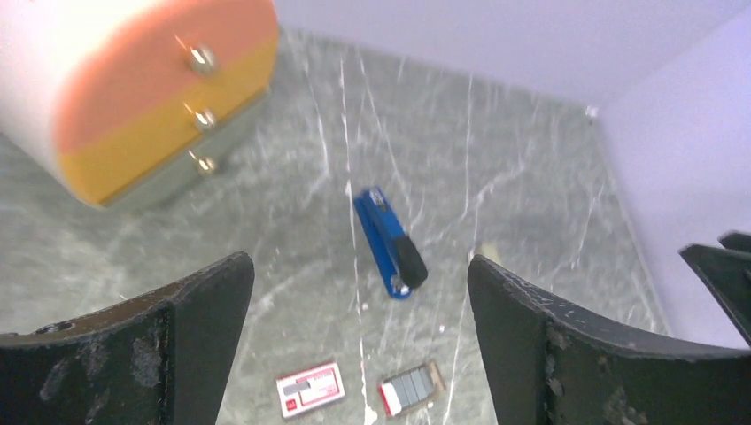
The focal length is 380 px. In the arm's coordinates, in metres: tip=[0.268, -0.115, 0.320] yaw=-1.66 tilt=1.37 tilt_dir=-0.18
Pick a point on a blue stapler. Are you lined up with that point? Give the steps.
Blue stapler: at (402, 269)
Where the gripper would land if lowered straight down: (250, 351)
Gap right in the picture: about 0.158 m
Gap up in the picture: about 0.099 m
Picture right, in the arm's axes = (cos(yaw), sin(yaw)) = (cos(-1.66), sin(-1.66)) = (-0.089, -0.996)
Picture up, in the arm's axes = (-sin(yaw), cos(yaw)) = (0.996, -0.089)
Move = gap right * picture right + gap up * picture up = 0.158 * (-0.089, -0.996) + 0.099 * (0.996, -0.089) = (0.085, -0.166) m
New position = tip + move = (0.268, -0.115) + (0.085, -0.166) = (0.353, -0.281) m
Distance to move = sqrt(0.085^2 + (-0.166)^2) = 0.186 m
Lined up (within 0.02 m)? 0.186 >= 0.02, so no
